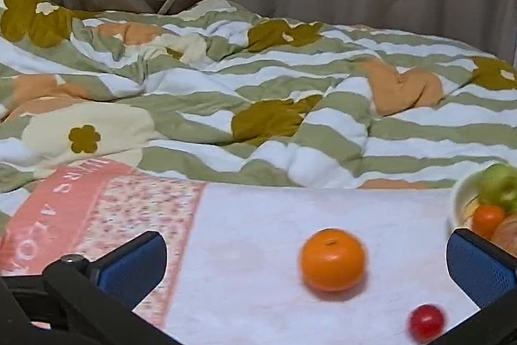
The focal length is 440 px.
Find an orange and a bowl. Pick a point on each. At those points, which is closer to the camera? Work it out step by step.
Orange: pixel (334, 254), depth ≈ 35.2 cm
Bowl: pixel (467, 188), depth ≈ 45.4 cm
Compare the depths: 35.2 < 45.4
Closer to the camera: orange
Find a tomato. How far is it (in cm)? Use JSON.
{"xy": [486, 217], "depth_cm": 40.7}
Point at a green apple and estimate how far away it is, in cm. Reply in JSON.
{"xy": [499, 183], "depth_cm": 43.0}
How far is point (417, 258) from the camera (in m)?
0.402
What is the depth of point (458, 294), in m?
0.367
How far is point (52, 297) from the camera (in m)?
0.084
